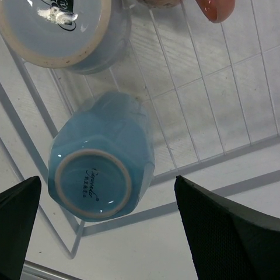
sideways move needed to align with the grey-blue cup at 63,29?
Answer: Left 0.9 inches.
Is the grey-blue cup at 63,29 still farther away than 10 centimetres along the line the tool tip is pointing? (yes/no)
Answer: No.
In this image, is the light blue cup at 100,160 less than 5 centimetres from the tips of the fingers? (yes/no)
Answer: Yes.
